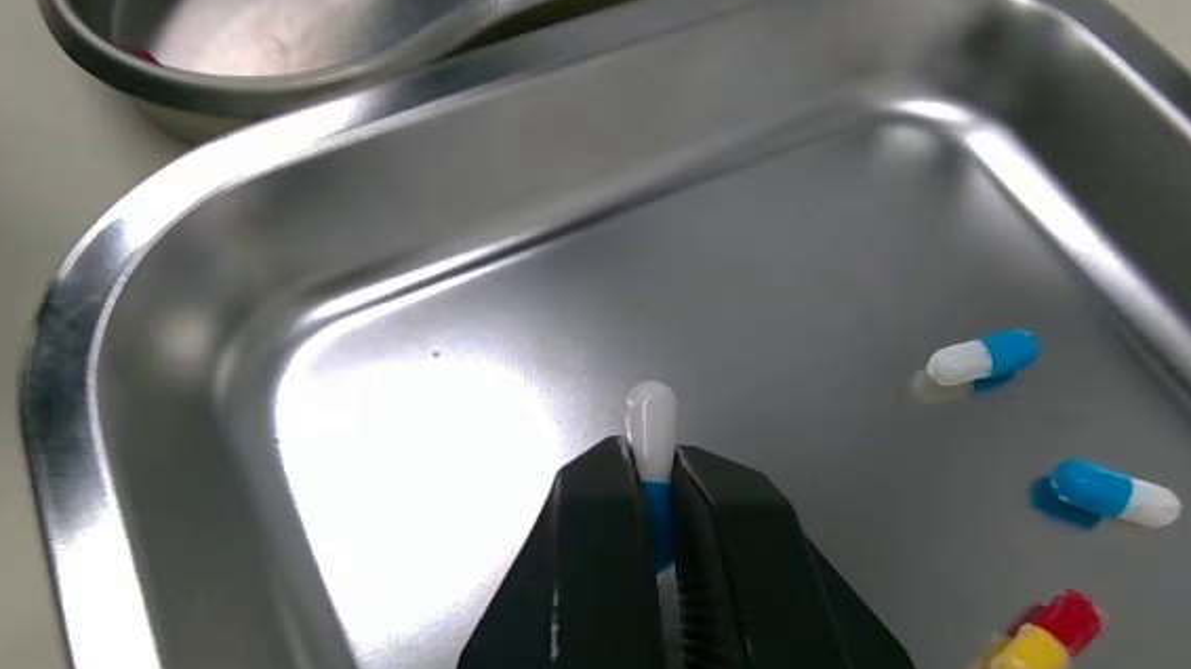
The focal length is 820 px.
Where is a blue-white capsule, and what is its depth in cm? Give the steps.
Pixel: (1088, 487)
Opposite edges: (1053, 474), (1177, 516)
Apparent size = √((1177 − 1053)² + (516 − 474)²) = 131 px
Real size ≈ 2.4 cm
Distance = focal length × real size ÷ apparent size = 820 × 2.4 ÷ 131 = 15.0 cm
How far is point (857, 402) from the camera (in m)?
0.15
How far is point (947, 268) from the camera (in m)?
0.17
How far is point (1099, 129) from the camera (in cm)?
16.2
